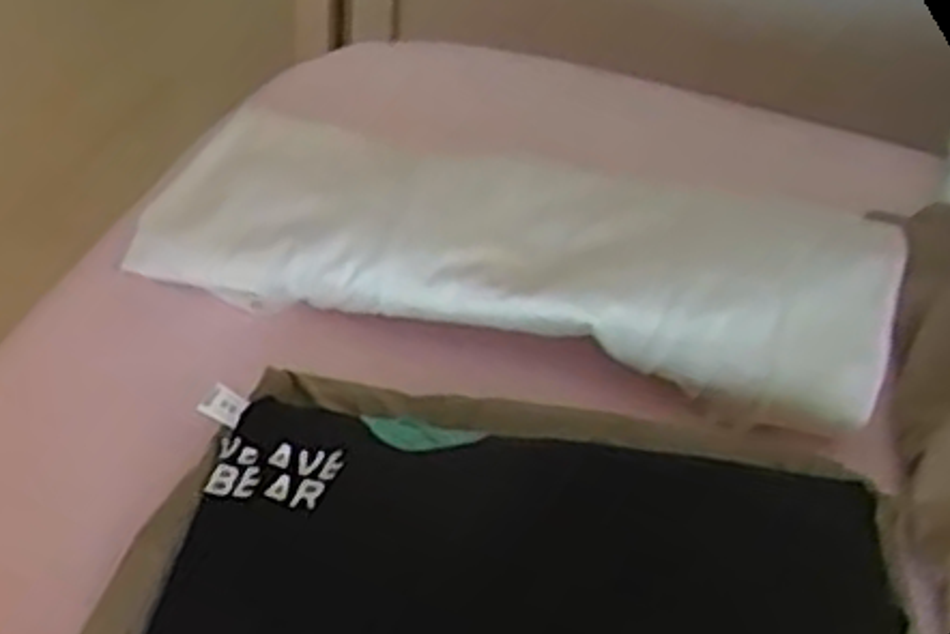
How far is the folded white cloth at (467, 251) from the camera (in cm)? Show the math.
Edge pixels: (161, 191), (891, 334)
True span ≈ 35.6 cm
Apparent span = √((891 − 161)² + (334 − 191)²) = 744 px
Focal length ≈ 1300 px
Depth = focal length × true span ÷ apparent span = 1300 × 35.6 ÷ 744 = 62.2 cm
